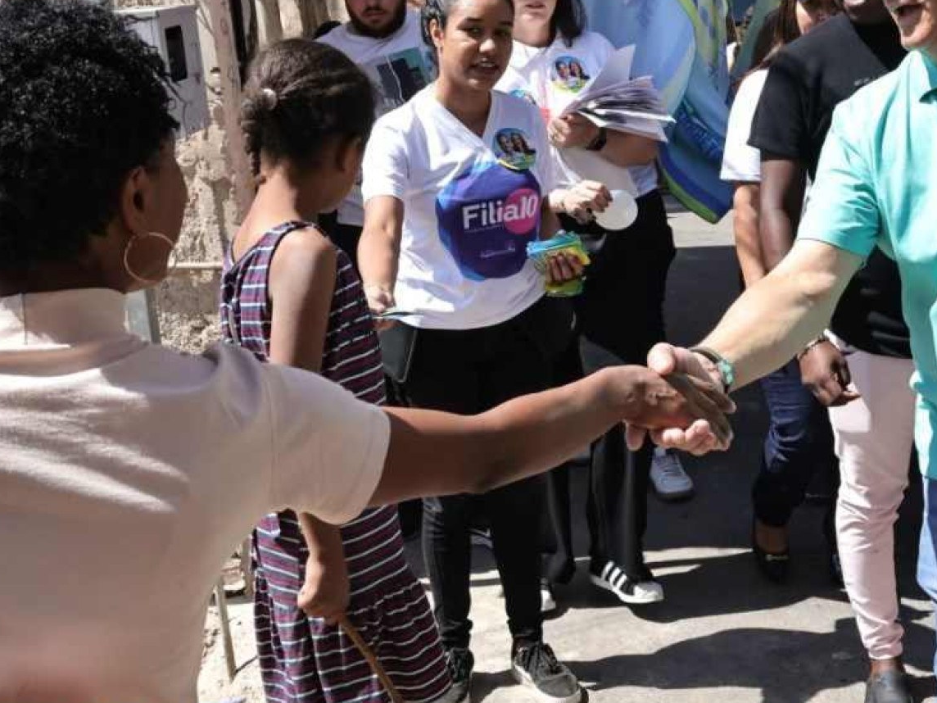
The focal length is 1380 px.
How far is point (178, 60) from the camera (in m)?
3.32
